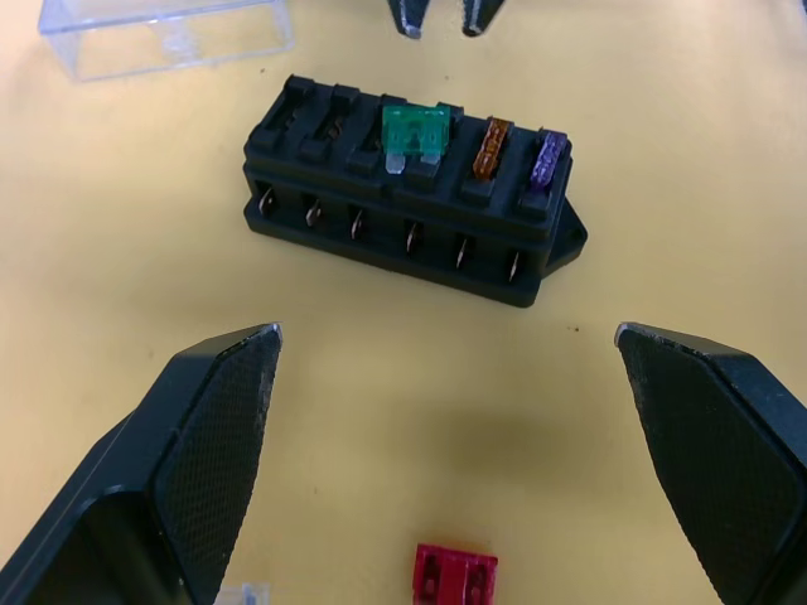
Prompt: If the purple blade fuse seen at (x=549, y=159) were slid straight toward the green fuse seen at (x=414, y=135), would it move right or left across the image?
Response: left

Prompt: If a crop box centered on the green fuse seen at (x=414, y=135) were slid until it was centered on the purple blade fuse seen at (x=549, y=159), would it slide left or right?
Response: right

